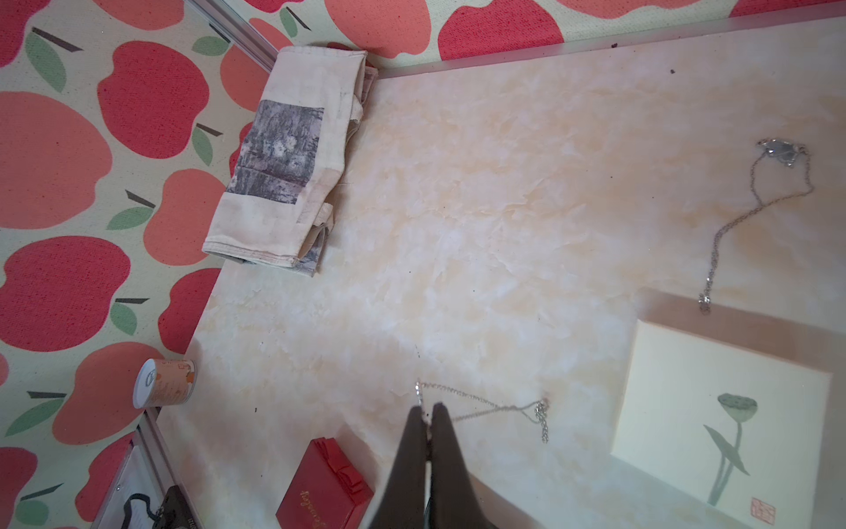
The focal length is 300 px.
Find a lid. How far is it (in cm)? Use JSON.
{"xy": [145, 381], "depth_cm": 51.2}
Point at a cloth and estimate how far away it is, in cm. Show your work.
Location: (271, 221)
Endpoints: (258, 263), (331, 49)
Size in pixels = √((331 - 258)² + (263 - 49)²) = 226 px
Actual size ≈ 34.3 cm
Distance from the camera = focal length × actual size / size in pixels = 300 × 34.3 / 226 = 45.5 cm
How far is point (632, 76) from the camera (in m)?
0.295
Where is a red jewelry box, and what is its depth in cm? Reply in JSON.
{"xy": [327, 497], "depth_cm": 29.7}
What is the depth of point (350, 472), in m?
0.306
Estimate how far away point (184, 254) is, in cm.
60.4
